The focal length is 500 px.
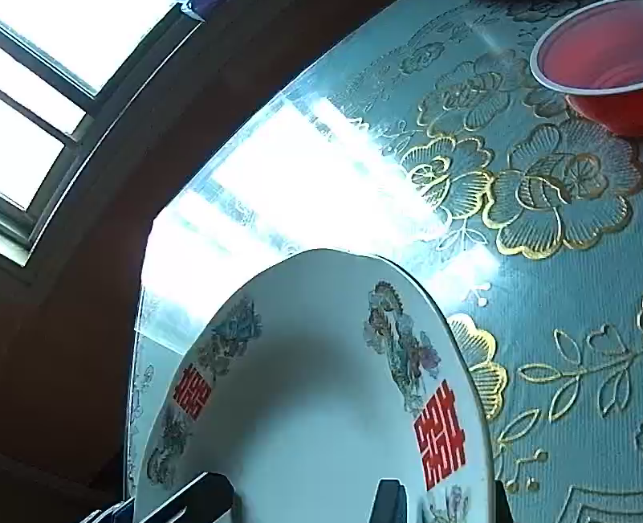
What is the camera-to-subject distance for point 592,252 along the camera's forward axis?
23.1 centimetres

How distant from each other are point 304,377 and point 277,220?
12.89 inches

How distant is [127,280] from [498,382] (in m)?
1.57

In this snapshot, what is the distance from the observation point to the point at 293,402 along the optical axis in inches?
7.24

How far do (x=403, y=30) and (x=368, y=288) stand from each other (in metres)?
0.53

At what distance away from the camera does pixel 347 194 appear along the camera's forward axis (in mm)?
430

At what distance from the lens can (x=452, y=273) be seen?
0.961 ft

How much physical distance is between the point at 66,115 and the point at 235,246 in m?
1.18

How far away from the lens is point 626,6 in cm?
25.0

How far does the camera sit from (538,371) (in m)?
0.22

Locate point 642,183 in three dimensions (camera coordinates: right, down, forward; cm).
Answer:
(17.1, -5.1, 23.1)

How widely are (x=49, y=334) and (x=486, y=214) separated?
1807mm

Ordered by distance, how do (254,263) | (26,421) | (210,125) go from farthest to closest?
(26,421)
(210,125)
(254,263)

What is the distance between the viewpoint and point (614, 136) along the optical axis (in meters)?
0.26

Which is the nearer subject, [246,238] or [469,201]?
[469,201]

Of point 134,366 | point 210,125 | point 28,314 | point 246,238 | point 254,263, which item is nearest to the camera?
point 254,263

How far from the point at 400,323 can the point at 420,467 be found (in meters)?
0.04

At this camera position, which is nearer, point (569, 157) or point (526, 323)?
point (526, 323)

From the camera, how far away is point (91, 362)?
1.79 meters

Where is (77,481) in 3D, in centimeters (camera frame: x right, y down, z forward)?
(-138.5, 106.4, 226.1)

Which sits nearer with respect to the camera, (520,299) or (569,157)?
(520,299)

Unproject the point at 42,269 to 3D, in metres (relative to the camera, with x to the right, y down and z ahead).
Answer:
(-0.964, -0.023, 1.515)

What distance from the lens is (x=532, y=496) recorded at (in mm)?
185
